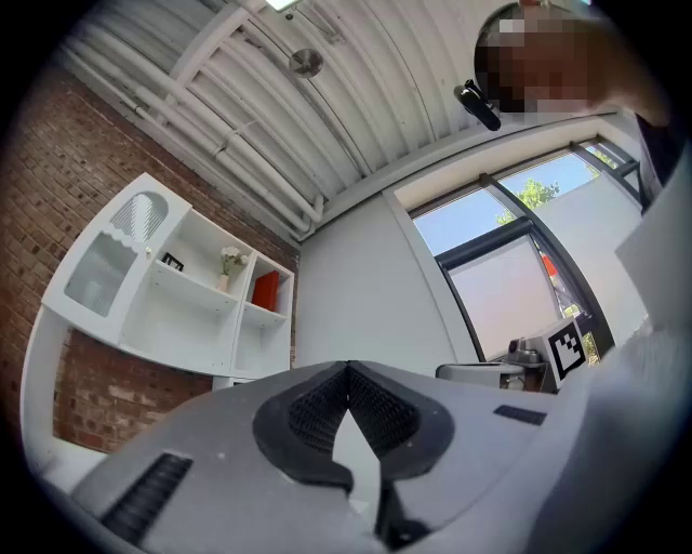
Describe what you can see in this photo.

A wide-angle view from a gripper looks up into a room with a corrugated ceiling, exposed pipes and a brick wall. A white shelving unit on the left holds a few decorations, and large dark-framed windows are on the right. A person, whose face is blurred out, leans in at the upper right.

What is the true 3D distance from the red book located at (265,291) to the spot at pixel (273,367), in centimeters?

Looks like 43.2 cm.

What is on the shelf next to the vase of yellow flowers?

The flowers in the vase are white, not yellow, and there is a small dark frame on the same shelf.

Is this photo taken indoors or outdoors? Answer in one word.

Indoors

